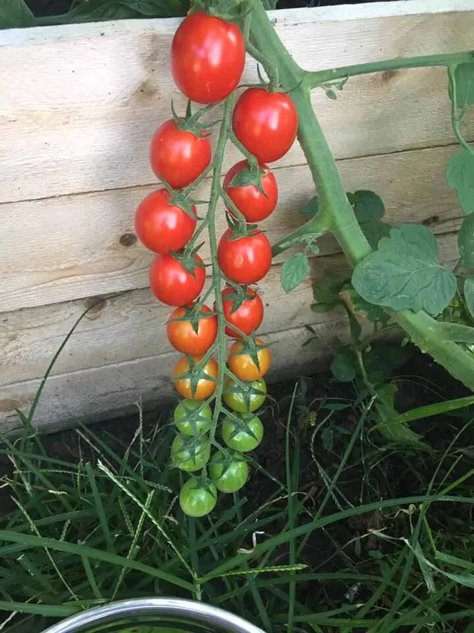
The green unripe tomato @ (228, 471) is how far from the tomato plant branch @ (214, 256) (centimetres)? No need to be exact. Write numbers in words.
eleven centimetres
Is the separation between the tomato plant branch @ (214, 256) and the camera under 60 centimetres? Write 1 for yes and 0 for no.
1
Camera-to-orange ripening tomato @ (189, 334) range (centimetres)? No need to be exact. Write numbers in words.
forty-four centimetres
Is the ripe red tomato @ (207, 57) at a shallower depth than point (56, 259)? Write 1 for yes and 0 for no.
1
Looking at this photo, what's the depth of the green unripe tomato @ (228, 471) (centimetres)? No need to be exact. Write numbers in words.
forty-six centimetres
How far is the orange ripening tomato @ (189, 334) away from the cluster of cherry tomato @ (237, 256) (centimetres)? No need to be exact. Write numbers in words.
five centimetres
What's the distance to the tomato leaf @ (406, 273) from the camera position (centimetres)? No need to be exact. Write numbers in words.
forty-four centimetres
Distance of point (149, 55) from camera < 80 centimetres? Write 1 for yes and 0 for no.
1
